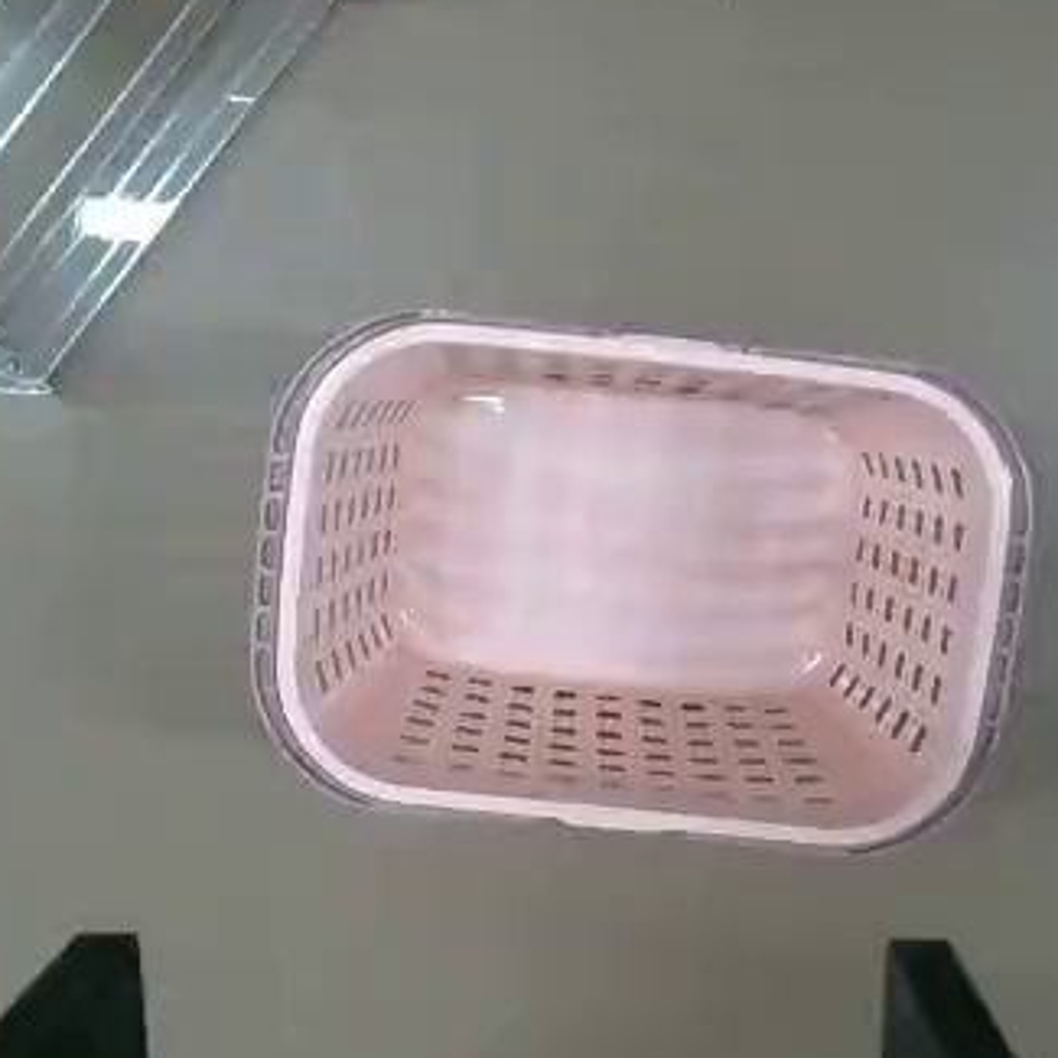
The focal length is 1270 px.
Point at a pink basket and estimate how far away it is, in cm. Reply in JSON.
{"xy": [607, 581], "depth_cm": 66.6}
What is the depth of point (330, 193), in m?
0.64
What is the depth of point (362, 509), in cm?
58.6
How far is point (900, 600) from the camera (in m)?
0.59
